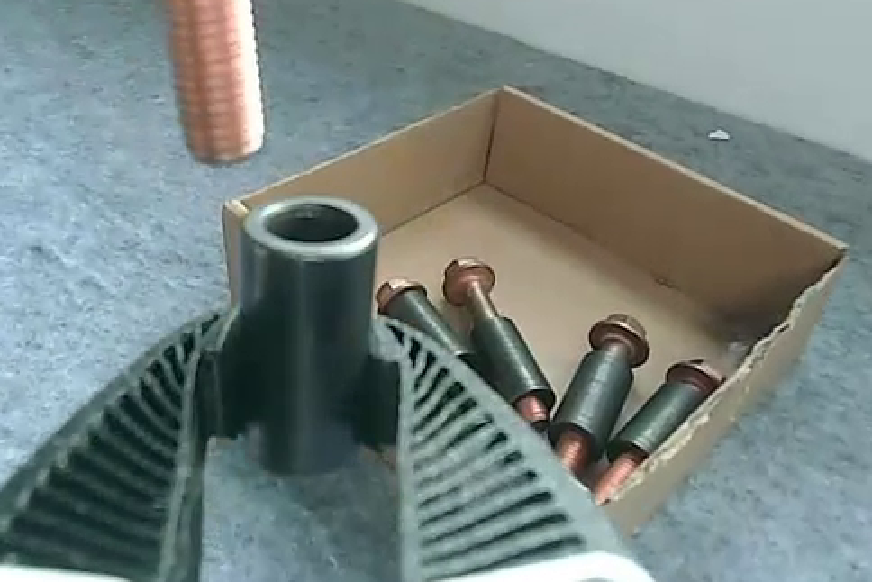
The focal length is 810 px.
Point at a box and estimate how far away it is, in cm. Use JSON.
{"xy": [590, 224], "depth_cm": 35.0}
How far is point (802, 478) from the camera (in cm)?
25.7
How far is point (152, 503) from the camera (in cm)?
8.6
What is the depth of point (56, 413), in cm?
26.9
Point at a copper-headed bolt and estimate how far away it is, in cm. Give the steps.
Pixel: (508, 368)
Endpoints: (478, 355), (520, 334)
Size in the image = sqrt((520 - 478)^2 + (355 - 334)^2) = 47 px
Actual size ≈ 1.6 cm
Depth = focal length * actual size / size in the image = 810 * 1.6 / 47 = 27.6 cm
